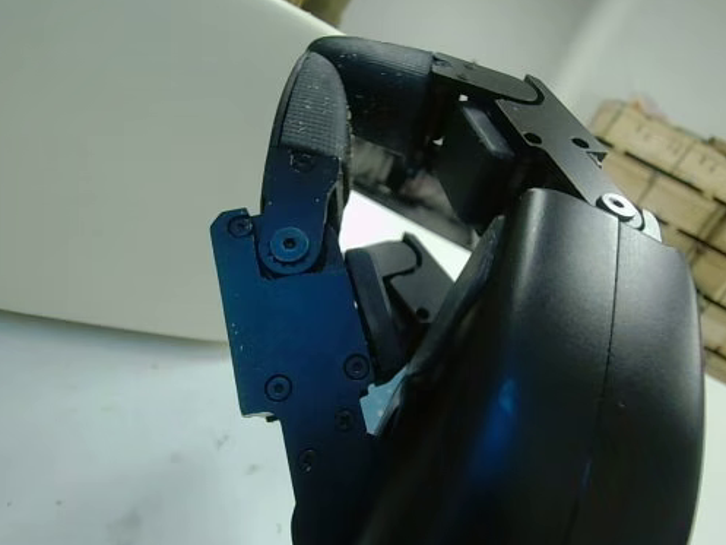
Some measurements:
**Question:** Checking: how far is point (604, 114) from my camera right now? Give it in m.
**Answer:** approximately 2.537 metres

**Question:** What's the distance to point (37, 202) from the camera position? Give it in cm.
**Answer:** approximately 17.4 centimetres

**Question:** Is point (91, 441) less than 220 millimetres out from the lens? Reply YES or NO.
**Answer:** YES

